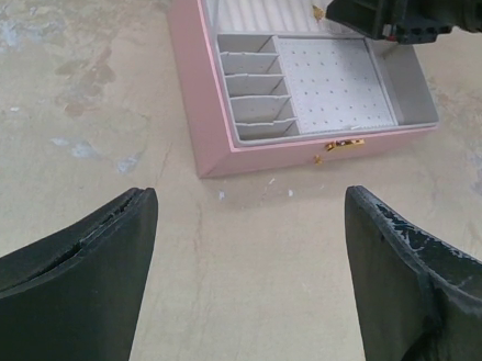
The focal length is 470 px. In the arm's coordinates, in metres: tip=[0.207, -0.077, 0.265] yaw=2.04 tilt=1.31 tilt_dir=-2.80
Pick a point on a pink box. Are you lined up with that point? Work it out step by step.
Pink box: at (306, 96)
Where the gripper would land, going straight down: (113, 283)
Error right in the image ~ 0.130 m
Error up in the image ~ 0.154 m
Image right, in the arm's axes = (cos(yaw), sin(yaw)) = (cos(2.04), sin(2.04)) = (-0.452, 0.892)
Image up, in the arm's axes = (-sin(yaw), cos(yaw)) = (-0.892, -0.452)
Move = error right * image right + error up * image up = 0.130 * (-0.452, 0.892) + 0.154 * (-0.892, -0.452) = (-0.196, 0.046) m
Goal = tip + move = (0.207, -0.077) + (-0.196, 0.046) = (0.011, -0.031) m
Distance to move = sqrt((-0.196)**2 + 0.046**2) = 0.201 m
Lined up (within 0.02 m)? 0.201 >= 0.02, so no
